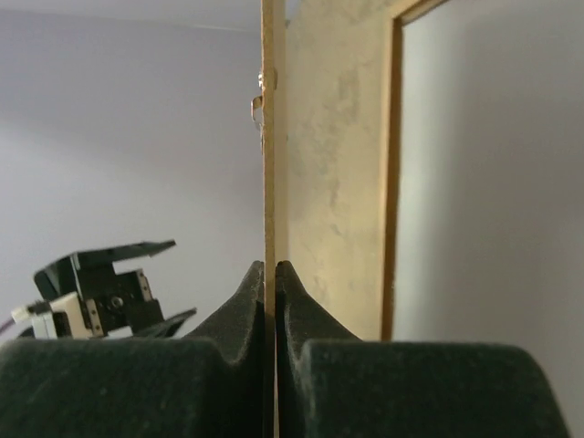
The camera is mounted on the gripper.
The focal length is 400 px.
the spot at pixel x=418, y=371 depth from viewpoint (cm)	3.3
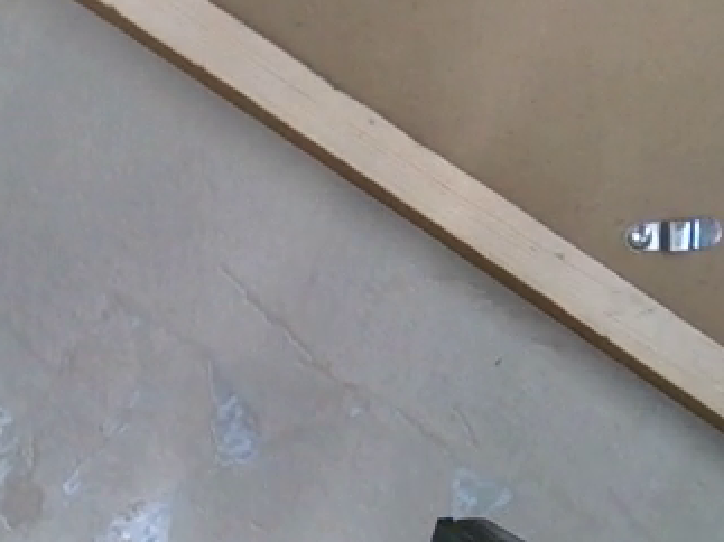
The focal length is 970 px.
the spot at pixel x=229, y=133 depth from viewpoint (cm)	26.0
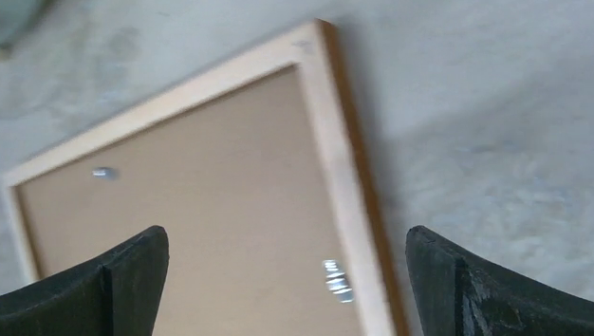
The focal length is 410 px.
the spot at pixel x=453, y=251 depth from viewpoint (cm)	11.4
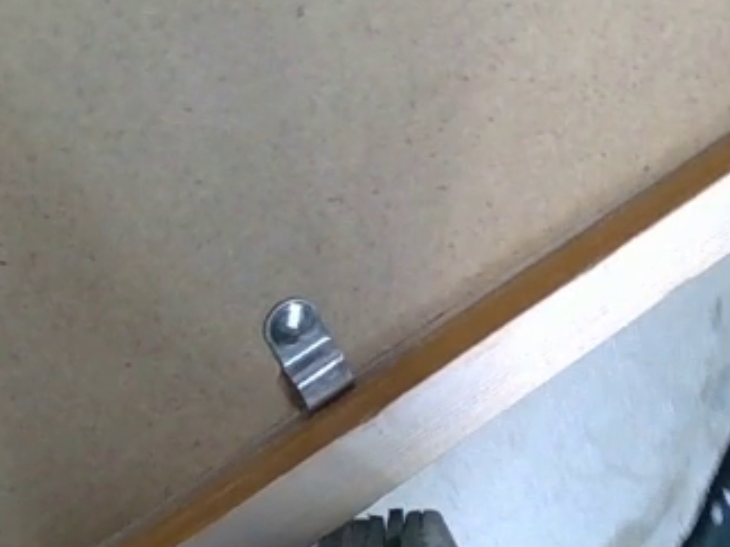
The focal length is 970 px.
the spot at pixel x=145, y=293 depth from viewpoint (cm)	12.4
